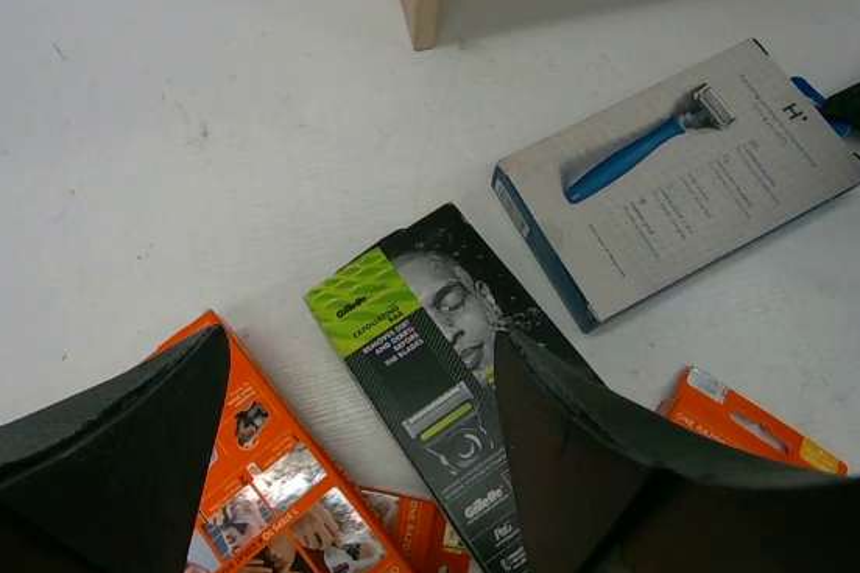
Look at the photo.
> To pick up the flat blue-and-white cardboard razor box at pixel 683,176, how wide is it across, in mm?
113 millimeters
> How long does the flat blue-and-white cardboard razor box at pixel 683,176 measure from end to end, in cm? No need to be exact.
19 centimeters
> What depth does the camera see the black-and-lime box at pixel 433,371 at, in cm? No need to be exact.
30 centimeters
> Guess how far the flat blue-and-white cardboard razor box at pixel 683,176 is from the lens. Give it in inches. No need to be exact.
14 inches
